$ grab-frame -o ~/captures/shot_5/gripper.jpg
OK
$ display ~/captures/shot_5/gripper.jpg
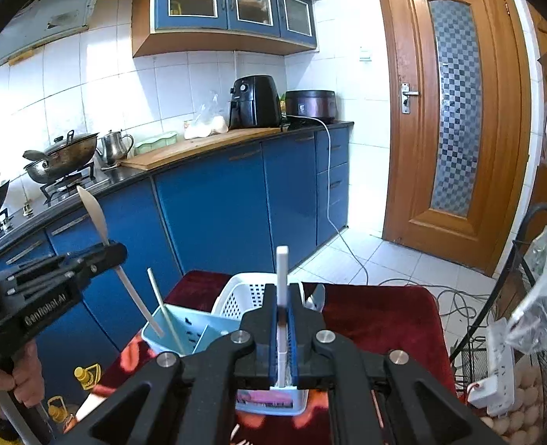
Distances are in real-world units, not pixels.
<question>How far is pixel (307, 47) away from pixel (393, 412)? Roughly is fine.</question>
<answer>172 cm</answer>
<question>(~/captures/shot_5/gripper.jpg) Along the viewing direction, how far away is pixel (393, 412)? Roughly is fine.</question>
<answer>5 cm</answer>
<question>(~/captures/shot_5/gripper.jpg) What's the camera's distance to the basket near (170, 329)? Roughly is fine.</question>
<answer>28 cm</answer>
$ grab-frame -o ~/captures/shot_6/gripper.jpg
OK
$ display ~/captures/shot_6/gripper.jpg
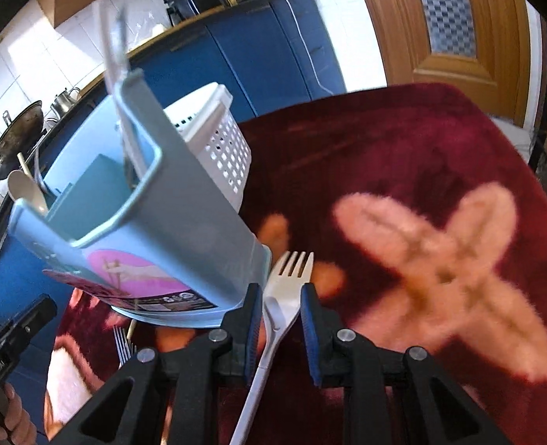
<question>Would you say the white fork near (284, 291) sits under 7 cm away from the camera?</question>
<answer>no</answer>
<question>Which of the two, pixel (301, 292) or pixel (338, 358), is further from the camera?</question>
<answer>pixel (301, 292)</answer>
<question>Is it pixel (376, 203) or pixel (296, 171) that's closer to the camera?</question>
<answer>pixel (376, 203)</answer>
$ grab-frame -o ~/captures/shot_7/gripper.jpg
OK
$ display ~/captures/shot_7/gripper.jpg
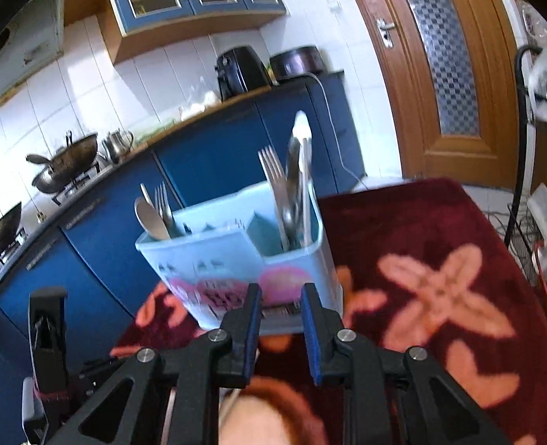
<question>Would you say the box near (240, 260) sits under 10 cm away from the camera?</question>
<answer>no</answer>
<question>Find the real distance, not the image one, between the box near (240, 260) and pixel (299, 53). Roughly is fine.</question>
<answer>139 cm</answer>
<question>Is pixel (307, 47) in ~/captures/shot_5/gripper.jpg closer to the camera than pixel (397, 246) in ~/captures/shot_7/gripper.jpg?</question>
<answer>no</answer>
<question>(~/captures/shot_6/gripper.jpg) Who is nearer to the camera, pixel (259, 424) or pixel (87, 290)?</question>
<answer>pixel (259, 424)</answer>
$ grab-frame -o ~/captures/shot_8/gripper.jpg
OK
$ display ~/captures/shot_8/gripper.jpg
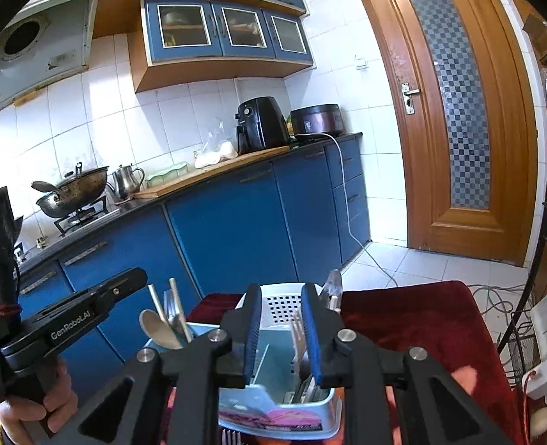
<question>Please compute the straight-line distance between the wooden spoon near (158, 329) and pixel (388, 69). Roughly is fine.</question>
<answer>149 cm</answer>
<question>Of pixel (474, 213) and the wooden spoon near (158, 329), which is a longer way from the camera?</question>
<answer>pixel (474, 213)</answer>
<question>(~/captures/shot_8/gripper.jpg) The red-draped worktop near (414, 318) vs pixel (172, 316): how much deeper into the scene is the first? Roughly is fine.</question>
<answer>7 cm</answer>
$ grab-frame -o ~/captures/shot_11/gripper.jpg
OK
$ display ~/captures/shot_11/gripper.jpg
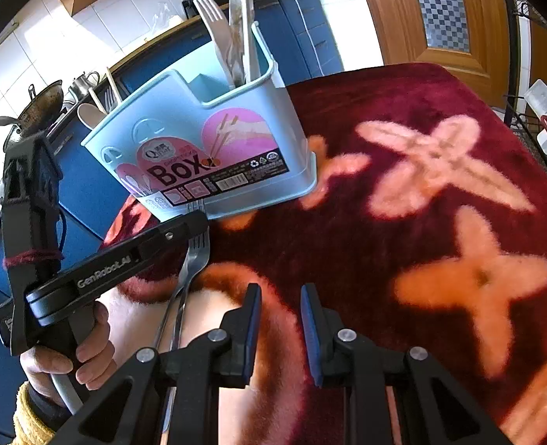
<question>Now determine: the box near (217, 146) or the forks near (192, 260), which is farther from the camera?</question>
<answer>the forks</answer>
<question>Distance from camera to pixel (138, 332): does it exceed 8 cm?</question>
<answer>yes</answer>
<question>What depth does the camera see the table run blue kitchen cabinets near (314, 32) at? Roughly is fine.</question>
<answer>102 cm</answer>
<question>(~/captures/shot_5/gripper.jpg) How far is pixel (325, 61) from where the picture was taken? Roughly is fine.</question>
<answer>132 cm</answer>
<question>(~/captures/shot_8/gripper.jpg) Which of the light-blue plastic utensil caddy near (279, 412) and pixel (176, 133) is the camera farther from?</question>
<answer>pixel (176, 133)</answer>
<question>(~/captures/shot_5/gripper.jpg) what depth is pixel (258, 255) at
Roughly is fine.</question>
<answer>113 cm</answer>
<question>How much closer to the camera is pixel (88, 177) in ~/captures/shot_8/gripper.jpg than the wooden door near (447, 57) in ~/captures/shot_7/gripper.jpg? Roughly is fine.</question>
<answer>15 cm</answer>
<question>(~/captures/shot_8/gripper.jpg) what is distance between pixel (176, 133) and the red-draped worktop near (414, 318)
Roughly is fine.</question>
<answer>129 cm</answer>
